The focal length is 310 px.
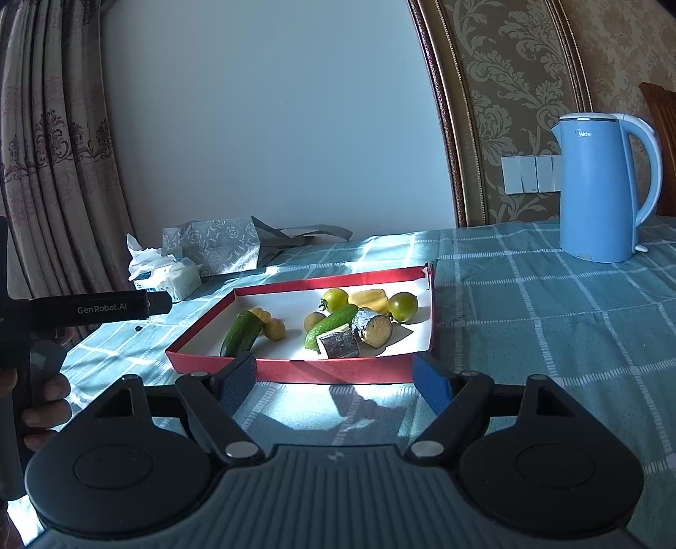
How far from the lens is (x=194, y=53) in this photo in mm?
782

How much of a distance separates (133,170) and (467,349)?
132.8 cm

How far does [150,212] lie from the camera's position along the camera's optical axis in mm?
1105

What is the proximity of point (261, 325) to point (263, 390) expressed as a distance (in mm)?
94

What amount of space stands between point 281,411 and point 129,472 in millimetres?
241

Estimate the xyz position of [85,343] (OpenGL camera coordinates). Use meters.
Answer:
(-0.533, -0.134, -0.510)

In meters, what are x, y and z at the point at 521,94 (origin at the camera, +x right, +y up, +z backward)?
(0.426, 0.427, -0.538)

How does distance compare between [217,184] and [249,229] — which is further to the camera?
[217,184]

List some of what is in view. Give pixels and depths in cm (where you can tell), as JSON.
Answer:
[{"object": "blue kettle", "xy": [600, 186]}, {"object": "checked cloth", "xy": [528, 304], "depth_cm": 32.8}]

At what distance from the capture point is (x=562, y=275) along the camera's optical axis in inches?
14.31

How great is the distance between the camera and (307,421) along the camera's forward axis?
0.250m

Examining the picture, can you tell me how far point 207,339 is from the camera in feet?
1.345

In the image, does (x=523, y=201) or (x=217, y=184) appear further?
(x=217, y=184)

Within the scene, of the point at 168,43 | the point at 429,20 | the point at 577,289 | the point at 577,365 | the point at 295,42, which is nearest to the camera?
the point at 577,365

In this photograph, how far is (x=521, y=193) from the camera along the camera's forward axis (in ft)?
2.065

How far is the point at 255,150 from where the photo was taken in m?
0.878

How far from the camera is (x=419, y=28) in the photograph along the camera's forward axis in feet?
1.750

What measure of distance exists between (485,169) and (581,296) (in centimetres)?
43.8
